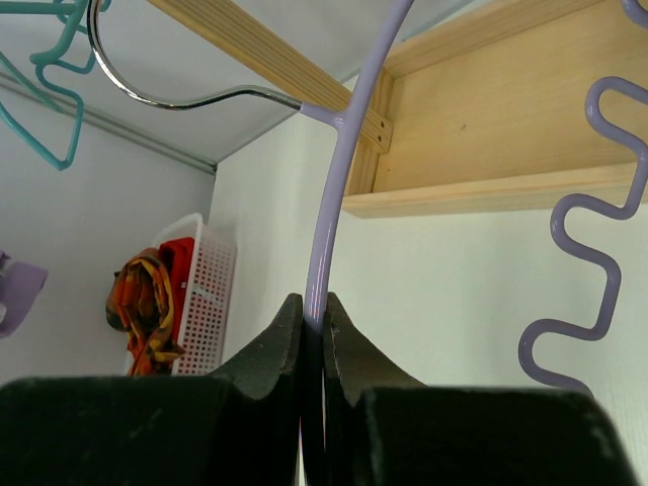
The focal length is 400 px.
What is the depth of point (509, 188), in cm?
37.0
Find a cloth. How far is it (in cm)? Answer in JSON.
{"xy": [176, 252], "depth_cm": 70.2}
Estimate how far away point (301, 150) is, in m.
0.748
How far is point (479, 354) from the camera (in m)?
0.398
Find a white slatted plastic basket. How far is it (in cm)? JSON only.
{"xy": [200, 336], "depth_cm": 71.6}
